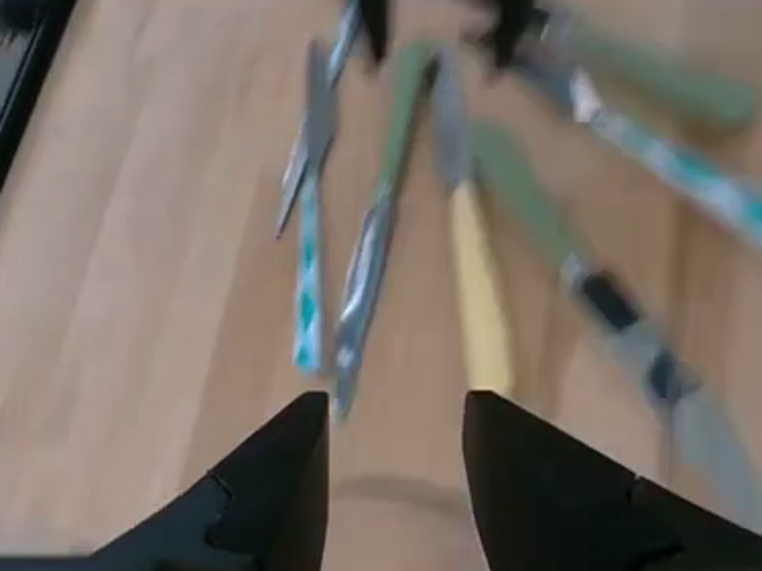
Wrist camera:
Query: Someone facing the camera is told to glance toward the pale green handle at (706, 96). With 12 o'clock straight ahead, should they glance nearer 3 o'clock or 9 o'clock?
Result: 9 o'clock
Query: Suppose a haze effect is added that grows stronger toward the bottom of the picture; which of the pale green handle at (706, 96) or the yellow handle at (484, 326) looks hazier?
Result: The yellow handle
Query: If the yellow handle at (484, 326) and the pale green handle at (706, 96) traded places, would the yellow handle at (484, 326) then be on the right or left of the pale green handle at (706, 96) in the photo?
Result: Right
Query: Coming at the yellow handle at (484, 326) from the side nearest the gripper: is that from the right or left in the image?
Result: Left
